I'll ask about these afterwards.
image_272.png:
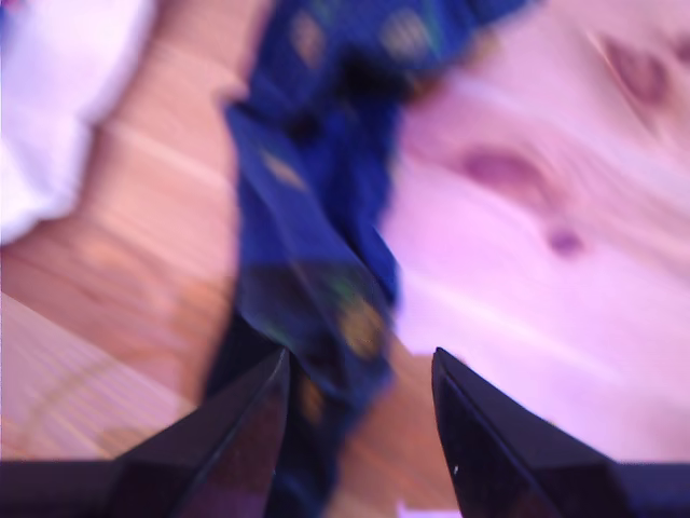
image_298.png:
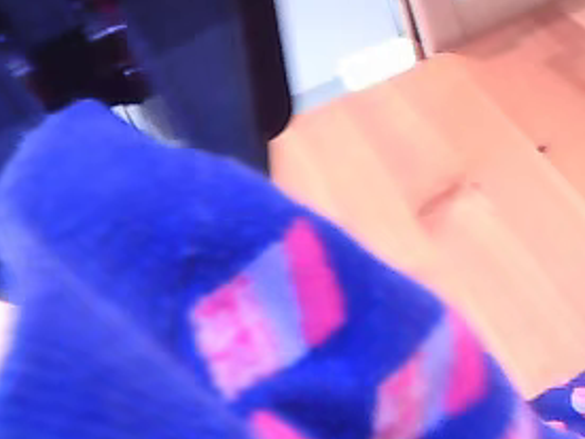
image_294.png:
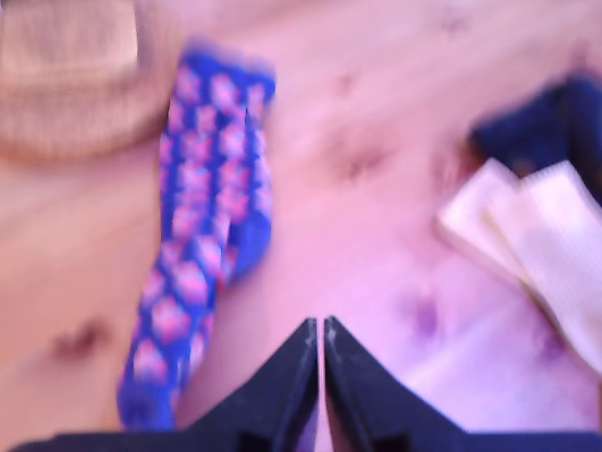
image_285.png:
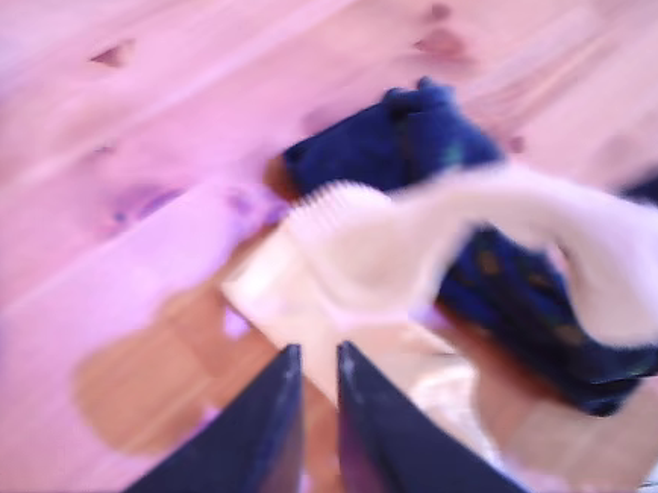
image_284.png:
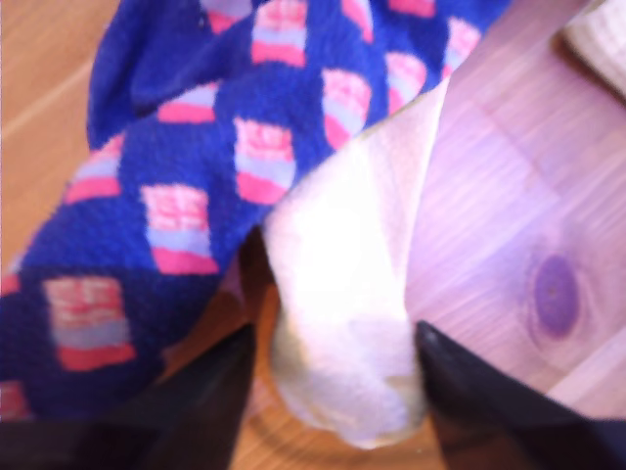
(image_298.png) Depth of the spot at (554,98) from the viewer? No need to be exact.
678 mm or so.

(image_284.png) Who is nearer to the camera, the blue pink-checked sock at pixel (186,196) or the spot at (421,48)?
It's the blue pink-checked sock at pixel (186,196).

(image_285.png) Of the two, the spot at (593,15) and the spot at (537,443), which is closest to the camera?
Going with the spot at (537,443).

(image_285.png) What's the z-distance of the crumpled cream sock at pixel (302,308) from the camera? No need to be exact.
The crumpled cream sock at pixel (302,308) sits about 388 mm away.

